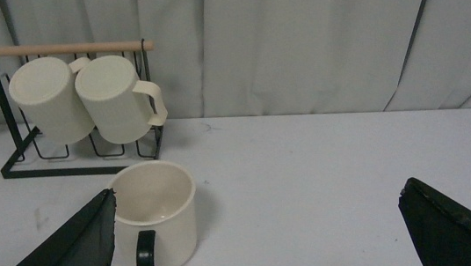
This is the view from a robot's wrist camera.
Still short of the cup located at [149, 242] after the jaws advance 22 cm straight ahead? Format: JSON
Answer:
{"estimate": false}
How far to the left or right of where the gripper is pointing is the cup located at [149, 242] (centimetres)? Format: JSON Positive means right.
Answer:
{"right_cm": -6.5}
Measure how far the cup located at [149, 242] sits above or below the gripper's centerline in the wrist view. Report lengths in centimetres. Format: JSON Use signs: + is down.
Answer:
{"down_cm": 17.8}
